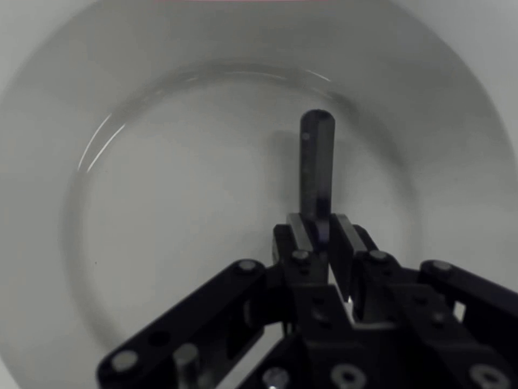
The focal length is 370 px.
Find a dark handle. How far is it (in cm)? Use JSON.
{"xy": [317, 162], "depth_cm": 16.6}
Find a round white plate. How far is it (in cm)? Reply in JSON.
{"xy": [26, 194], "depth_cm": 18.1}
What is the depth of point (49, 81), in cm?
17.0
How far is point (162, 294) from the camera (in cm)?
19.5
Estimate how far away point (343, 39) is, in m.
0.17
